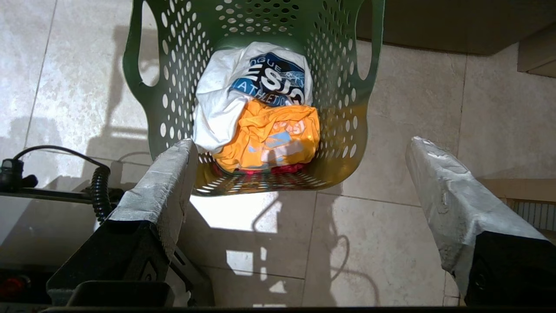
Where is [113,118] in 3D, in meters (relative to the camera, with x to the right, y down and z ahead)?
(-0.376, -0.091, 0.638)

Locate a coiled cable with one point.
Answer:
[100,187]

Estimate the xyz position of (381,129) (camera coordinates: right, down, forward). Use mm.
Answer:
(245, -69, 670)

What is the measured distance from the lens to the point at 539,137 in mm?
698

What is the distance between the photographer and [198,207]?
0.64 metres

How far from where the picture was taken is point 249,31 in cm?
62.8

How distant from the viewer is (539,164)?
700 millimetres

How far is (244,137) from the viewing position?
1.668 ft

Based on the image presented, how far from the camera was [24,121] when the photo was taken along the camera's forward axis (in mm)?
624

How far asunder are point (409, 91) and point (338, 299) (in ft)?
1.70

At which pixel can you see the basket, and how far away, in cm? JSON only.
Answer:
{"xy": [173, 86], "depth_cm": 41.8}

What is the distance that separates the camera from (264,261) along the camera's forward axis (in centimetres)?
64.2

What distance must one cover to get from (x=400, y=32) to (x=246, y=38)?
0.34m

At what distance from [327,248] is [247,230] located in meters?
0.19

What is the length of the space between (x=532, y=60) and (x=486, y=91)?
115mm

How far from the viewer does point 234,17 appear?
0.58 m
